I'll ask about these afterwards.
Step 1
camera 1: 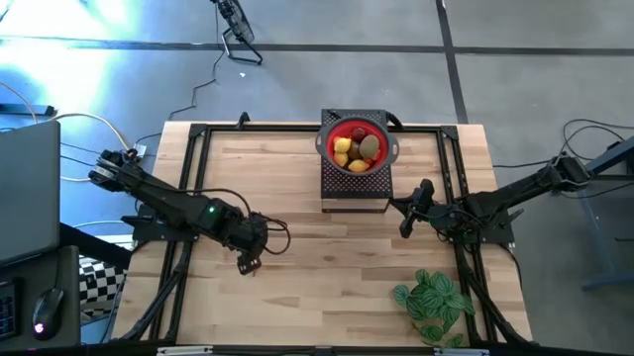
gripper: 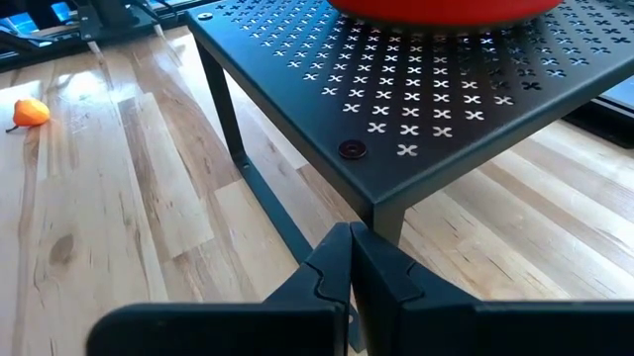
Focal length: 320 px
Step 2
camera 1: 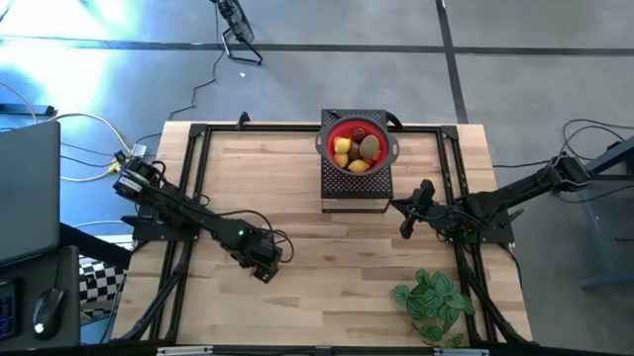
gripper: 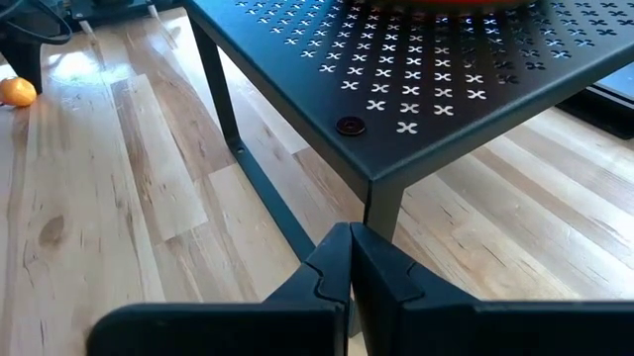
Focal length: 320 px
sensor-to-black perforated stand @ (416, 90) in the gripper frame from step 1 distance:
13 cm
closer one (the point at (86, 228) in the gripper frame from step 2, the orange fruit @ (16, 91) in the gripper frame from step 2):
the point at (86, 228) in the gripper frame from step 2
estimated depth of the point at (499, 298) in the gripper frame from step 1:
20 cm
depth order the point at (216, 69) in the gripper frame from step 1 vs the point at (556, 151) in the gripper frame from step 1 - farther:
the point at (556, 151) in the gripper frame from step 1
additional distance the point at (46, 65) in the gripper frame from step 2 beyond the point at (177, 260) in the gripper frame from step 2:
22 cm
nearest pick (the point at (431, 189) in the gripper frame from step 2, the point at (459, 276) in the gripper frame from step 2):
the point at (459, 276) in the gripper frame from step 2
